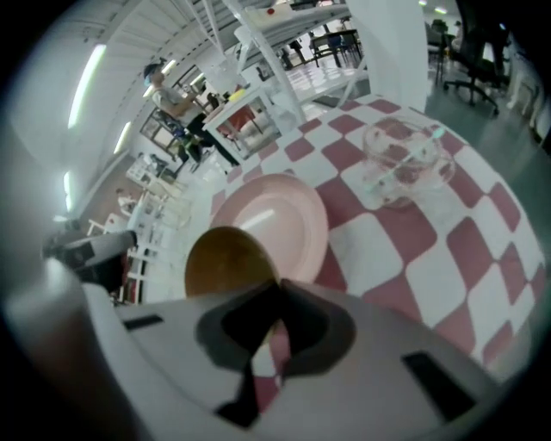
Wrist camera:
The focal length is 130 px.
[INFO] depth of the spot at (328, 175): 22.2cm.
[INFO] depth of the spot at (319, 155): 25.2cm.
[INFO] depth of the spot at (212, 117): 83.7cm.
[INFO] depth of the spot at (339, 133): 25.3cm.
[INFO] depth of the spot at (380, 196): 16.1cm.
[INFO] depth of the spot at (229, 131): 173.3cm.
